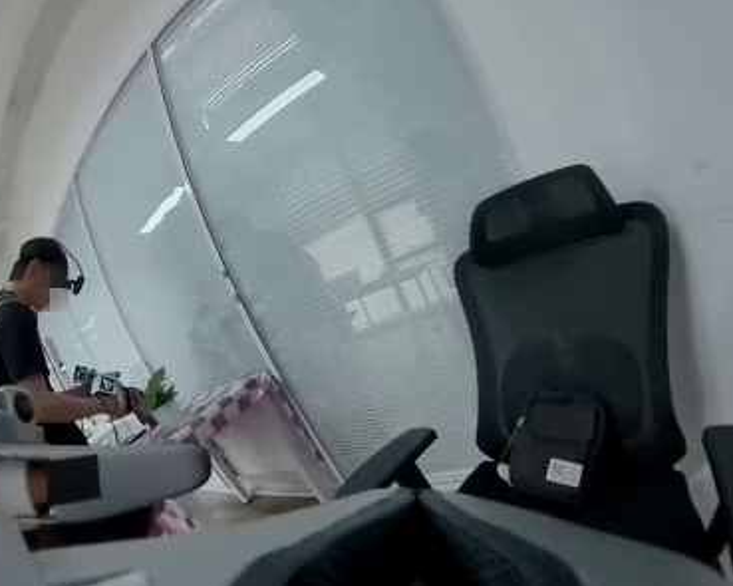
- closer: the bag at [559, 438] or the point at [163, 412]: bag at [559, 438]
- closer: the point at [539, 173] or the point at [294, 243]: point at [539, 173]
- closer: the point at [217, 330] or the point at [358, 142]: point at [358, 142]
- closer: the point at [543, 235] or the point at [428, 157]: point at [543, 235]
- the bag at [559, 438]–the point at [543, 235] distance (inches): 17.7
